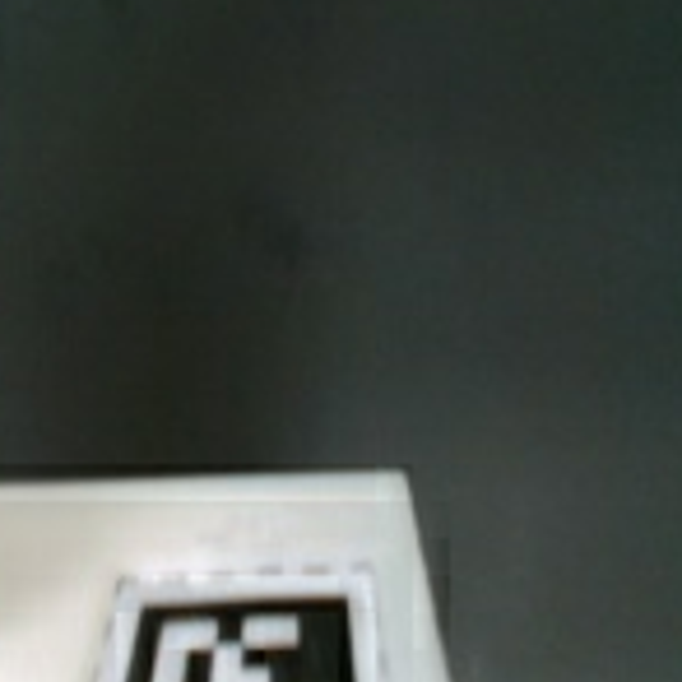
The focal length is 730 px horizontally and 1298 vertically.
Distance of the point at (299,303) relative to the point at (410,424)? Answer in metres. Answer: 0.027 metres.
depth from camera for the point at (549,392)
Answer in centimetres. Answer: 15.4 centimetres.
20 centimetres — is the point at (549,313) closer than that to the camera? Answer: Yes.
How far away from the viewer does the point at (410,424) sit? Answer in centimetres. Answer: 15.3 centimetres.
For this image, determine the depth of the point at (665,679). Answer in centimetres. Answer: 16.6 centimetres.
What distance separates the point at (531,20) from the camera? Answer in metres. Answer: 0.143 metres.
